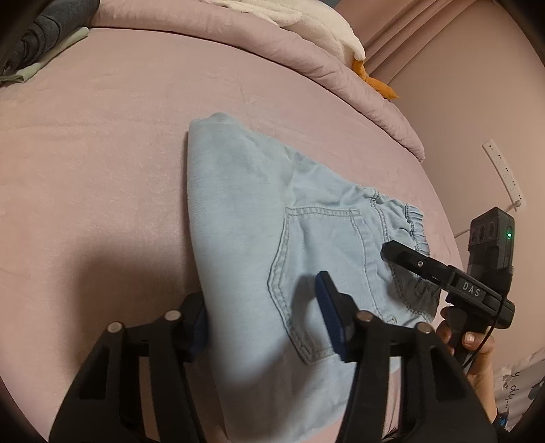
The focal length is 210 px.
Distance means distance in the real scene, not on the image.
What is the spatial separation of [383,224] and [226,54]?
1.207ft

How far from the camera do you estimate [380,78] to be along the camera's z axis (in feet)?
3.83

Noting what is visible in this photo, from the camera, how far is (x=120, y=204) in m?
0.11

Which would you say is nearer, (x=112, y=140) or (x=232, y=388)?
(x=232, y=388)

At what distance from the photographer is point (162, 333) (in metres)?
0.06

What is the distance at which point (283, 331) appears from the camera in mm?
100

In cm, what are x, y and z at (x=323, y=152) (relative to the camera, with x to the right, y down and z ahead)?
(6.4, -9.4, 25.9)

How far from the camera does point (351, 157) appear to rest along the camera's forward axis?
0.996 feet

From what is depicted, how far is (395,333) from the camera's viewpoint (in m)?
0.07

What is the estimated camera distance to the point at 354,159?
1.013 ft

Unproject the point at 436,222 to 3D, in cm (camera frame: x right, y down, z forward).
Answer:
(46.7, -0.6, 47.6)

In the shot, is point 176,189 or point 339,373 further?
point 176,189

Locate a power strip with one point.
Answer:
(504, 173)

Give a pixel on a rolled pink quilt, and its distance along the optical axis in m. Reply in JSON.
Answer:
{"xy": [273, 44], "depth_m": 0.323}

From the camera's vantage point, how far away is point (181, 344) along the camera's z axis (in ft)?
0.22

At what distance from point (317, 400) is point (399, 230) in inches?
6.80

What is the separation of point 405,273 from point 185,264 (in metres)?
0.18

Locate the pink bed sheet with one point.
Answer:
(102, 136)

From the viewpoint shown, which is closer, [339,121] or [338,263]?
[338,263]

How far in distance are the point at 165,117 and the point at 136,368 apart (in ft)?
0.61
